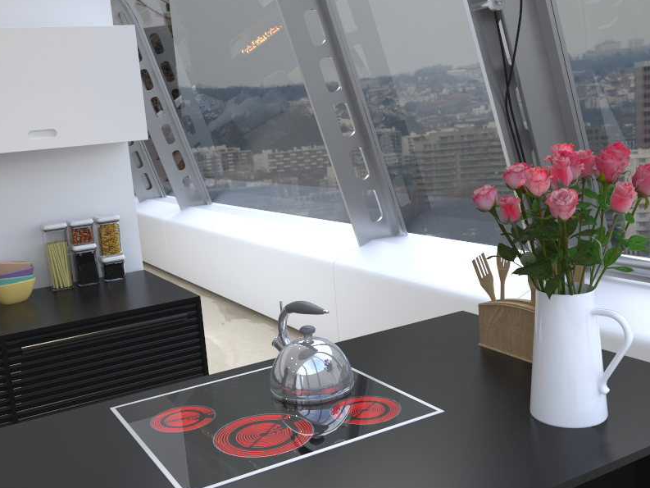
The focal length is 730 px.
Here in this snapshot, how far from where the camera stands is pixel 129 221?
3675mm

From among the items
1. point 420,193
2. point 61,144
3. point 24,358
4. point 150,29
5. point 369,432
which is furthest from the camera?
point 150,29

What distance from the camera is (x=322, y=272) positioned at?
4.81 m

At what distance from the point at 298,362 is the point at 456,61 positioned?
2.37 metres

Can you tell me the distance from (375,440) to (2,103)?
228 centimetres

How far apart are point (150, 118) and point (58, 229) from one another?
4.34 metres

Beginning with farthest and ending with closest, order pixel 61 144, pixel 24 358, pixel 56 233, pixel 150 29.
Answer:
pixel 150 29, pixel 56 233, pixel 61 144, pixel 24 358

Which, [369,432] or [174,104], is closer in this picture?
[369,432]

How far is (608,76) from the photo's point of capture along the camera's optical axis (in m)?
3.03

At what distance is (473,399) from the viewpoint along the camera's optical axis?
5.76 ft

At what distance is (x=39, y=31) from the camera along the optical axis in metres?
3.05

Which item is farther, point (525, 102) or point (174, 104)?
point (174, 104)

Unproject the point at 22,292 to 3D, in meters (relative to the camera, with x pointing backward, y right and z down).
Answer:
(-3.17, -1.34, 0.21)

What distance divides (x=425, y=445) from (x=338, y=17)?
3368 millimetres

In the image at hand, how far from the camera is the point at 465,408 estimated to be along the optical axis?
1.70 meters

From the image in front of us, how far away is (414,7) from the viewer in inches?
149

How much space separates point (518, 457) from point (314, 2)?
138 inches

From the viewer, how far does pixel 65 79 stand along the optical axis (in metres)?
3.12

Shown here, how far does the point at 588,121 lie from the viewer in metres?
3.21

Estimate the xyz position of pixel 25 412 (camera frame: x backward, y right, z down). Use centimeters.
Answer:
(-273, -115, 64)

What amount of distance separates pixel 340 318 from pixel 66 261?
6.27 ft

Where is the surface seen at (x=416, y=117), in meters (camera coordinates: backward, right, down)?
(-4.19, 0.52, -0.72)
